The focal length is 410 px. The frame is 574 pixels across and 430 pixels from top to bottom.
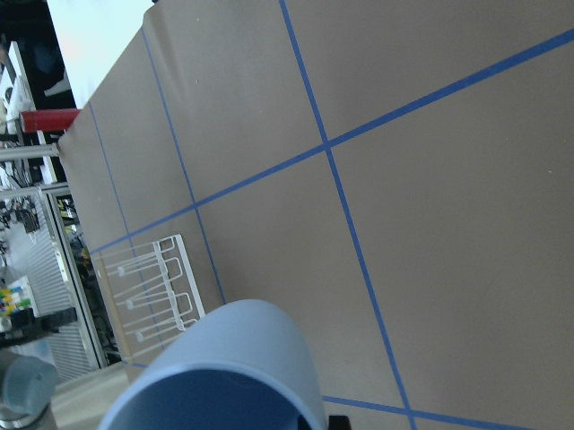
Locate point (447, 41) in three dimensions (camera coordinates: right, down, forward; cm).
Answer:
(17.2, -18.5, 44.4)

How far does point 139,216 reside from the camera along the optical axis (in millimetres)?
1102

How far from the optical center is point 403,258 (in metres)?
0.541

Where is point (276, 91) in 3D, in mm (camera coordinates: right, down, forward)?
(-16, -189, 642)

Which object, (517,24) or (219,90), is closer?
(517,24)

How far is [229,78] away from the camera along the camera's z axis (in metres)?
0.716

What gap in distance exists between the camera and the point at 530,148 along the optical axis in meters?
0.408

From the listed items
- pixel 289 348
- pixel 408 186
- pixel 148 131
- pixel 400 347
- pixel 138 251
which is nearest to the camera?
pixel 289 348

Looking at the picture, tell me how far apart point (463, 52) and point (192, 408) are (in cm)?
42.6

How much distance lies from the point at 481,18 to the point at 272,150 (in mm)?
354

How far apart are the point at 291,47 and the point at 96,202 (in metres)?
0.958

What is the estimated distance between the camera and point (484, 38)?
1.369 feet

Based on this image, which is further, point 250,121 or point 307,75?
point 250,121

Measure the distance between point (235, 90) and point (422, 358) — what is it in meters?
0.512

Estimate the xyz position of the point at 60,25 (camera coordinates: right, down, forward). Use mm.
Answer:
(-818, -680, 1487)

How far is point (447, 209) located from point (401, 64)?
7.04 inches

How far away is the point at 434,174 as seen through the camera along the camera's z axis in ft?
1.593

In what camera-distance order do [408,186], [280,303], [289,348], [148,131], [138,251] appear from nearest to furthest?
[289,348] → [408,186] → [280,303] → [148,131] → [138,251]

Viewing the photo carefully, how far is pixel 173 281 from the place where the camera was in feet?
3.409

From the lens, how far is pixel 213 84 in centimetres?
75.3

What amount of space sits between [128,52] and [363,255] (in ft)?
2.424

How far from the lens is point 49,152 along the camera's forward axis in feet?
4.785

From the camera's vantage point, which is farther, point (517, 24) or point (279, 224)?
point (279, 224)
